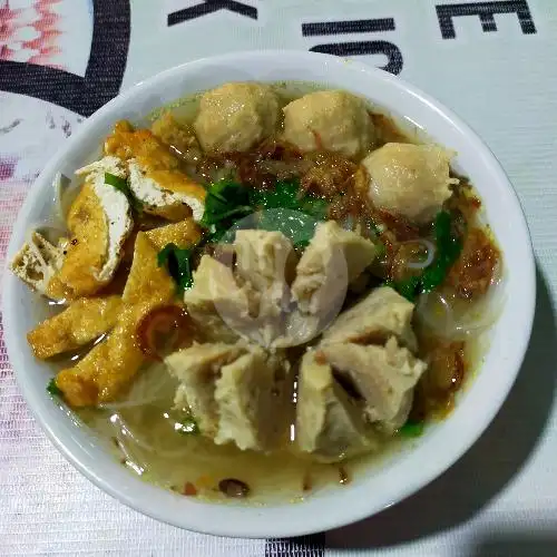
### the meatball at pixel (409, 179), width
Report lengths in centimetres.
Close to 3.3 centimetres.

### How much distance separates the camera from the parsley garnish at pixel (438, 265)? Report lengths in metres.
It's roughly 0.307 metres from the lens.

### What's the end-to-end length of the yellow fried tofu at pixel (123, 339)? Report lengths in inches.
Roughly 2.3 inches.

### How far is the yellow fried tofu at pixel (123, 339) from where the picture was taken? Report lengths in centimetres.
29.0 centimetres.

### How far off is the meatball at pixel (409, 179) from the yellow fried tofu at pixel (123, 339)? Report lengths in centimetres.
Straight line: 11.3 centimetres.

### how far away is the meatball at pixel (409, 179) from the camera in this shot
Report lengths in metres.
0.304 metres from the camera.

